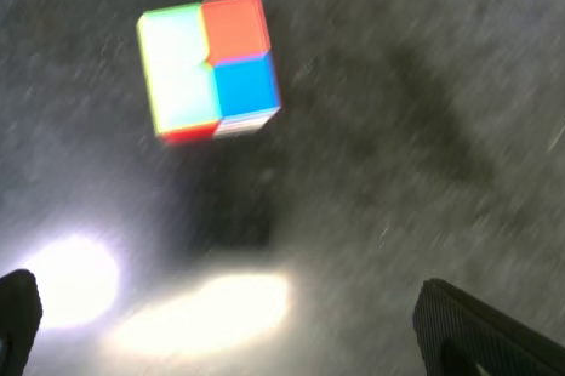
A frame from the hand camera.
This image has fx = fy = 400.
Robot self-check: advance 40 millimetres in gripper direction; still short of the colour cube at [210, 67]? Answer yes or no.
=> Yes.
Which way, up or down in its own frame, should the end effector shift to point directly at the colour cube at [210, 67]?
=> Up.
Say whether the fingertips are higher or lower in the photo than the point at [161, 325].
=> Higher.
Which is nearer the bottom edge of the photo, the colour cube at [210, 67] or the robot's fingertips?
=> The robot's fingertips.
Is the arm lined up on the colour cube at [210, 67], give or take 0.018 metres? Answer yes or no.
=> No.
